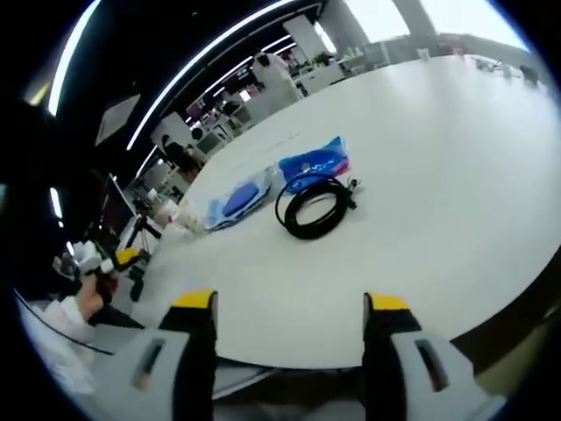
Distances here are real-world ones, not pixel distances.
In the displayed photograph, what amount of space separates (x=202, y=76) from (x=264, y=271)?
607.5cm

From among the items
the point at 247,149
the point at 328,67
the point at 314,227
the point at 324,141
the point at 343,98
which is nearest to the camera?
the point at 314,227

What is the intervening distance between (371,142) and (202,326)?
37.0 centimetres

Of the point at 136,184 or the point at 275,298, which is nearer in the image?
the point at 275,298

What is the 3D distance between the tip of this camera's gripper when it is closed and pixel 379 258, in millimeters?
98

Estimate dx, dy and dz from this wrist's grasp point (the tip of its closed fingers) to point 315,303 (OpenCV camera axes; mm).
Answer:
(17, 43, 53)

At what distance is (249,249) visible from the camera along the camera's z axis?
301mm

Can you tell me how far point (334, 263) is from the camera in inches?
7.94

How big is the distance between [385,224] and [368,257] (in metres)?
0.046

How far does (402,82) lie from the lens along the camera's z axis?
44.2cm

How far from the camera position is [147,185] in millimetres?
4527

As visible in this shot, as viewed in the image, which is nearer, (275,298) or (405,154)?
(275,298)

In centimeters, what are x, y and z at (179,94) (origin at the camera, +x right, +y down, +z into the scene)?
(-327.9, -356.4, 391.1)

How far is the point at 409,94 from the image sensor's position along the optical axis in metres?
0.363

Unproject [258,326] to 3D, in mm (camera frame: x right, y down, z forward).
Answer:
(-38, 140, 194)

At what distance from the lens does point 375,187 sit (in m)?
0.240

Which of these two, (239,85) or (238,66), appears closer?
(239,85)

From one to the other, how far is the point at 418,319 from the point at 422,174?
189 millimetres

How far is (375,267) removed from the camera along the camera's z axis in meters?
0.171

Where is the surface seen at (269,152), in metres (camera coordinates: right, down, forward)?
(-0.061, -0.195, 0.562)

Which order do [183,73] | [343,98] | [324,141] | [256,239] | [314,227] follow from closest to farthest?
[314,227]
[256,239]
[324,141]
[343,98]
[183,73]

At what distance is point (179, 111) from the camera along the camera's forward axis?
14.380 ft

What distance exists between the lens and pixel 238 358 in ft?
0.561

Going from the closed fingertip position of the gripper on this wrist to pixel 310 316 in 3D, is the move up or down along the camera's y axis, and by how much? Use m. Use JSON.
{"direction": "down", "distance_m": 0.055}

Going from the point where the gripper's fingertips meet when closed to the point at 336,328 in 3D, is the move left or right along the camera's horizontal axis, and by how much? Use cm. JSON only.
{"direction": "right", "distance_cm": 3.5}

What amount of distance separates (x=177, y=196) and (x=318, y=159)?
495.6 centimetres

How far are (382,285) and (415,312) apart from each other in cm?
4.6
